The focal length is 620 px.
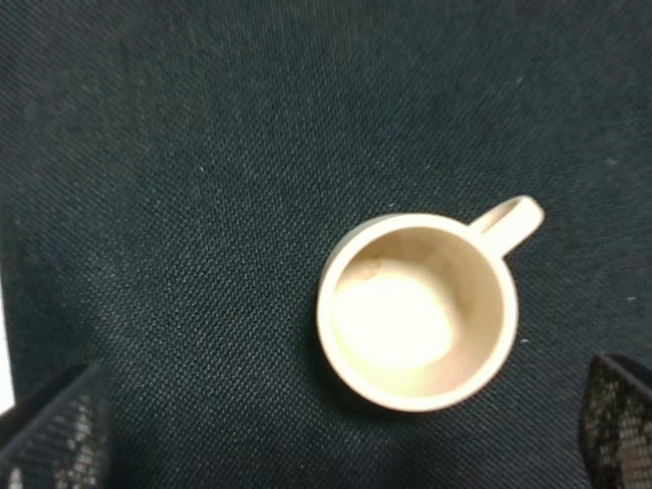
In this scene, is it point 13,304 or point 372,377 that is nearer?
point 372,377

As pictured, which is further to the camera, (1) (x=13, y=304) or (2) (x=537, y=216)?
(1) (x=13, y=304)

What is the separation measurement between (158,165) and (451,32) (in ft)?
0.345

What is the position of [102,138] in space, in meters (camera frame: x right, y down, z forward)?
(-0.074, -0.035, 0.205)

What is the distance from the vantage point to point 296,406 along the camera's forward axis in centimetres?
20.8

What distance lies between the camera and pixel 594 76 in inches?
7.99

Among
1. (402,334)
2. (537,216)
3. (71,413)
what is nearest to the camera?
(71,413)

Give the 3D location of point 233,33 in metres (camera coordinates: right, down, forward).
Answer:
(-0.031, -0.069, 0.203)

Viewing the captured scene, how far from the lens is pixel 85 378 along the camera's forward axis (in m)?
0.108

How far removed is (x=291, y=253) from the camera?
0.207m

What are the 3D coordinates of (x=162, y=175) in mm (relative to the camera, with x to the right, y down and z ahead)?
(-55, -23, 206)

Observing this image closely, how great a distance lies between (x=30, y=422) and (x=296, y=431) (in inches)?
4.92

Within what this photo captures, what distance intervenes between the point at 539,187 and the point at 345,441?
106 mm

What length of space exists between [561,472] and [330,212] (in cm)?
11.6

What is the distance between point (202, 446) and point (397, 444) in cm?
6.5

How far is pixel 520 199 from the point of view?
0.176 meters

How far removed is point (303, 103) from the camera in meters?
0.205

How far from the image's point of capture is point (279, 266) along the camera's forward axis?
0.207 m

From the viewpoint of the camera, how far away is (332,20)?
20.3 centimetres

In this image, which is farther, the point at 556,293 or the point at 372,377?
the point at 556,293

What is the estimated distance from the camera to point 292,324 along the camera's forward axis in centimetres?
20.7

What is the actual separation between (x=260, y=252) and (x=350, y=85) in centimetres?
6.3

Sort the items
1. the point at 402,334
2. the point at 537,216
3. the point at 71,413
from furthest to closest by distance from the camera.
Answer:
the point at 402,334 → the point at 537,216 → the point at 71,413
